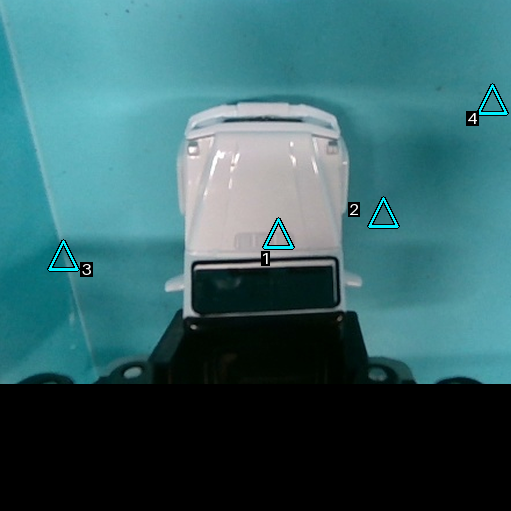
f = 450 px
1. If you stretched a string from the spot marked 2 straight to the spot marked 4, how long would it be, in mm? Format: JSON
{"value_mm": 57}
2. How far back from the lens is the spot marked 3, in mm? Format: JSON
{"value_mm": 192}
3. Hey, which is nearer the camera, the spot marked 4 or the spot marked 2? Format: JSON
{"value": "spot marked 4"}
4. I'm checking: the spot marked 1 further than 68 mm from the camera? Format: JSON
{"value": true}
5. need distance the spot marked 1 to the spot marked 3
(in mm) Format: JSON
{"value_mm": 108}
